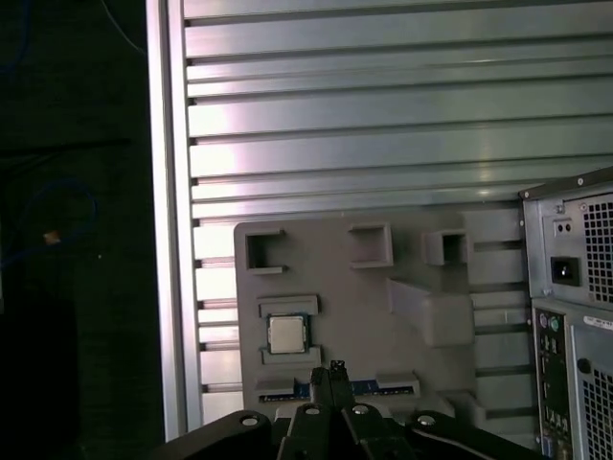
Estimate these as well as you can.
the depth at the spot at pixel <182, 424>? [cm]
~36.5 centimetres.
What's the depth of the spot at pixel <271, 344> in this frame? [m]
~0.343 metres.
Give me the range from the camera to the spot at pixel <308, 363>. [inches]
~13.6 inches.
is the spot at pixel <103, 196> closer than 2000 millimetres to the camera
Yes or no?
Yes.
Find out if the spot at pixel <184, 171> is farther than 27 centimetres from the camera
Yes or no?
Yes.
